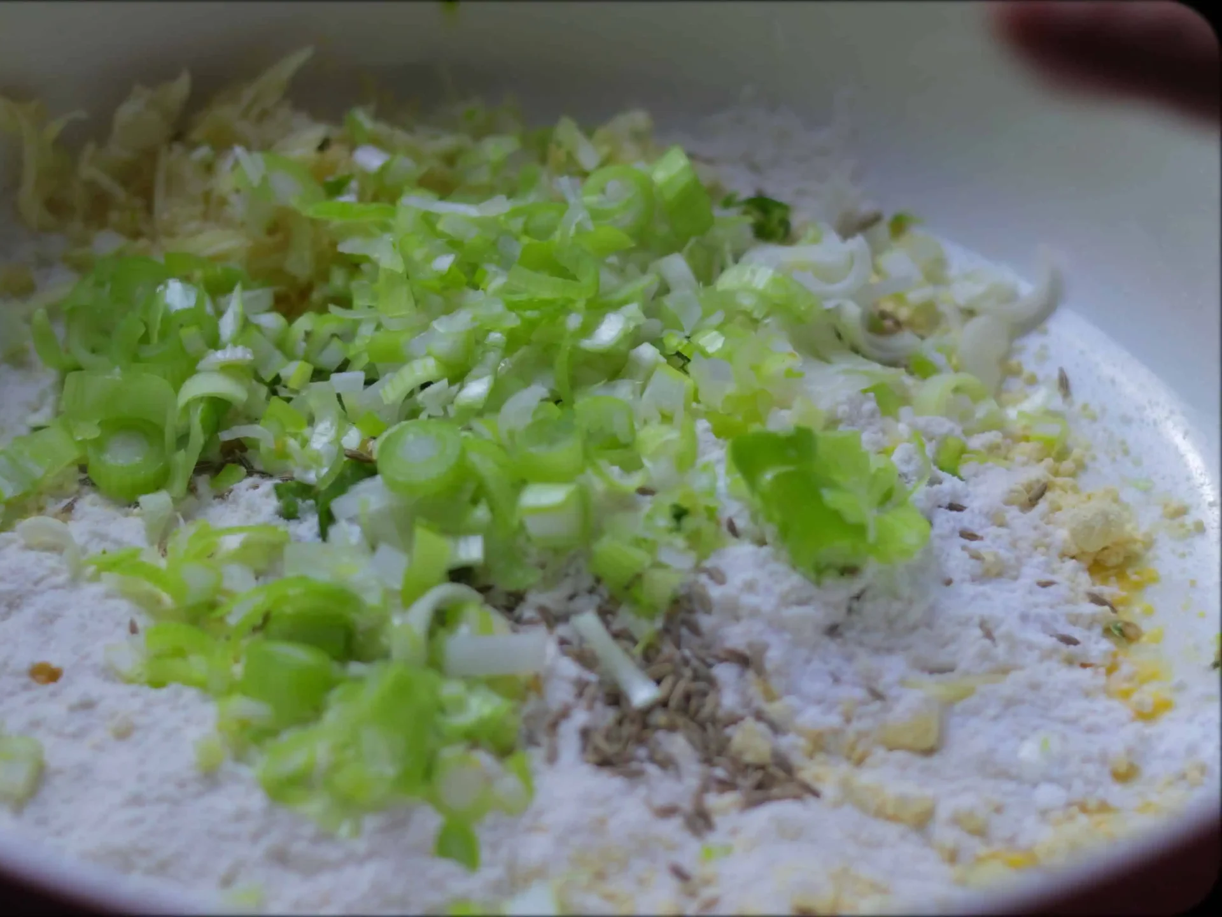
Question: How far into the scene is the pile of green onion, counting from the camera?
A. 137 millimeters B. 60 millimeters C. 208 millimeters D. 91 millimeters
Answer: C

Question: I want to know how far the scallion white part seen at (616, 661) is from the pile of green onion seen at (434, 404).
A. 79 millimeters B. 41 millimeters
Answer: B

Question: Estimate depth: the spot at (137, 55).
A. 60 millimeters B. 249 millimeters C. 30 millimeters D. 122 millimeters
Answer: B

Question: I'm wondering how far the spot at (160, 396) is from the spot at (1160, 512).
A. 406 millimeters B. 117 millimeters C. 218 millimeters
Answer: B

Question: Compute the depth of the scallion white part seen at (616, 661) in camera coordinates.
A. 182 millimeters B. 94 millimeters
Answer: A

